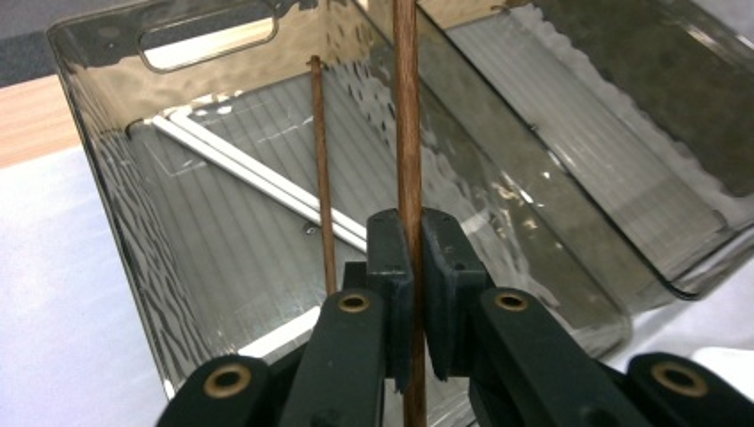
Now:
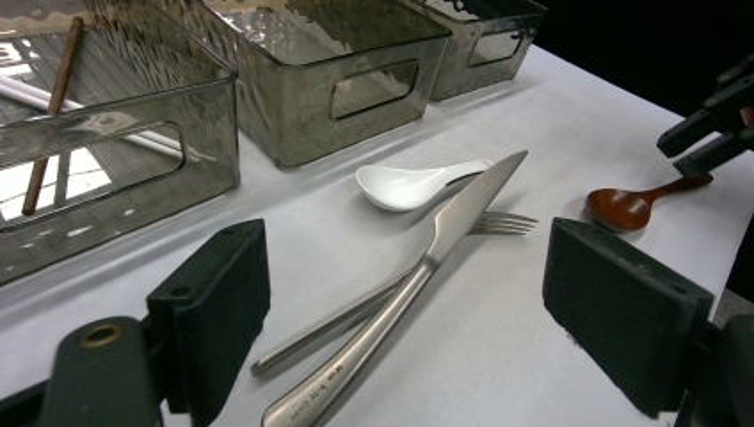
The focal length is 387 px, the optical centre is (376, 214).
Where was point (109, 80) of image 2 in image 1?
[362, 162]
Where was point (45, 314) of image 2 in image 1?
out of view
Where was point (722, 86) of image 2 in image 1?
out of view
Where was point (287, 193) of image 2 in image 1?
hidden
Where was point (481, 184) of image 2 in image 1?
out of view
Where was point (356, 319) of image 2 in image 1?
out of view
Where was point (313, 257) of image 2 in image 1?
out of view
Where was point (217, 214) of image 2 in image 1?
hidden
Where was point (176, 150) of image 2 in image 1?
hidden
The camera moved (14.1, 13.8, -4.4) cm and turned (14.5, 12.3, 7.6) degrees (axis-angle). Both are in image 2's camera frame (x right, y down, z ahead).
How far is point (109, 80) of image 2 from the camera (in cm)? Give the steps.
In image 1: (362, 162)
Lens distortion: small
Corrected for the turn = (362, 162) rotated by (-14.5, -12.3, -7.6) degrees = (276, 269)
Shift in y = 269 - 80 = 189 px
Pixels from centre = 269 - 214 = 55 px
Depth = (focal length × move down - pixels from centre × move ahead) / shift = (387 × 13.8 - 55 × (-4.4)) / 189 = (5340.6 - (-242)) / 189 = 5582.6 / 189 = 29.5 cm
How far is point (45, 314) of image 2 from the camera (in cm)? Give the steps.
In image 1: out of view, so can't triangulate
Depth by eye ≈ 17.0 cm
